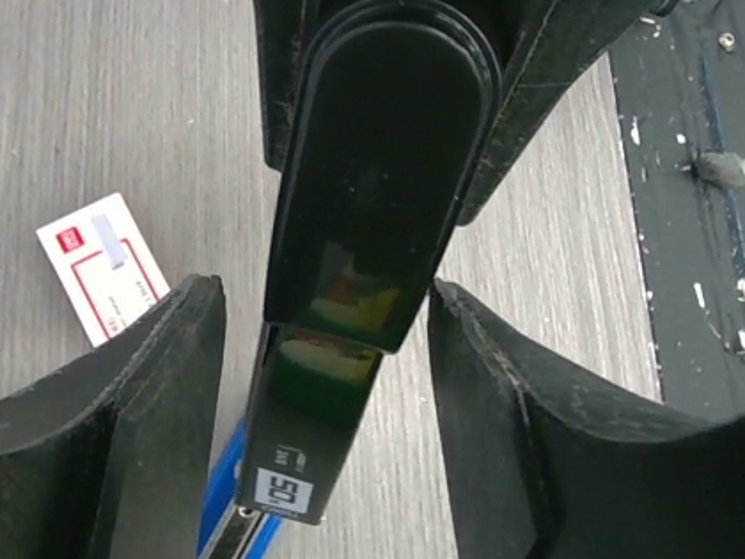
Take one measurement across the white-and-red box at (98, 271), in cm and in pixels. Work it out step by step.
Real size: about 3.8 cm
Edges: (65, 288), (148, 247)
Size in pixels = sqrt((148 - 65)^2 + (288 - 247)^2) = 93 px
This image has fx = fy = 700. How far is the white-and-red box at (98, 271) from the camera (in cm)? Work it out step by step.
Depth = focal length * real size / size in pixels = 700 * 3.8 / 93 = 28.6 cm
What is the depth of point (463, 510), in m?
0.108
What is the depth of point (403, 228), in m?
0.107
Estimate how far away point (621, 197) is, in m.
0.373
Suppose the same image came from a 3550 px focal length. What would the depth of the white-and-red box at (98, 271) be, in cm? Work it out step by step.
Depth = focal length * real size / size in pixels = 3550 * 3.8 / 93 = 145.1 cm
